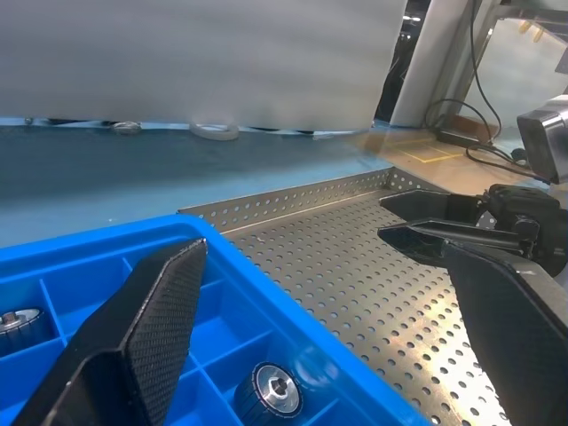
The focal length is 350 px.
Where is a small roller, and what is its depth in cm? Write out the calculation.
Location: (267, 397)
Opposite edges: (235, 394), (301, 394)
Apparent size = 301 - 235 = 66 px
Physical size: about 3.8 cm
Depth = focal length * physical size / apparent size = 350 * 3.8 / 66 = 20.2 cm
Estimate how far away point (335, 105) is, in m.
0.817
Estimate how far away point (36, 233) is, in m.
0.314
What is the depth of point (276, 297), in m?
0.226
